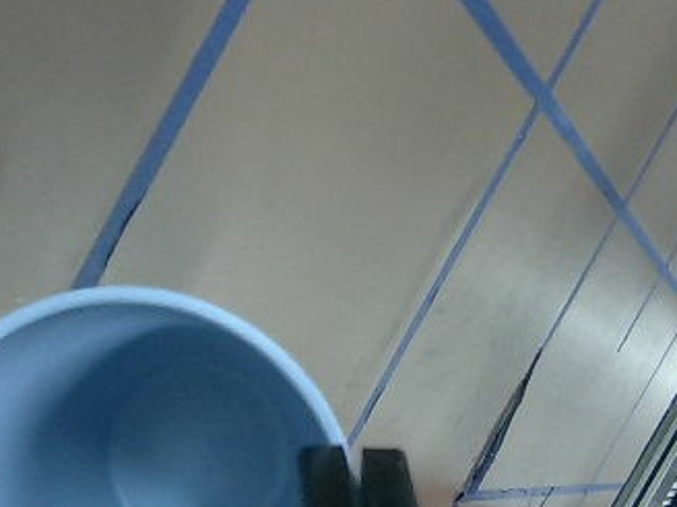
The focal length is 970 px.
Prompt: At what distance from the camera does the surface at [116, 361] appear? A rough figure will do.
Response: roughly 22 centimeters

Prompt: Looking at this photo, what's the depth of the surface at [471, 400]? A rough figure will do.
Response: roughly 62 centimeters

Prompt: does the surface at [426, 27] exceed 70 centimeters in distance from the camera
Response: no

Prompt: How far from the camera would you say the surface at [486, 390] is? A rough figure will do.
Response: roughly 64 centimeters

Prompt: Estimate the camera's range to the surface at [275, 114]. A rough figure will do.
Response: roughly 32 centimeters

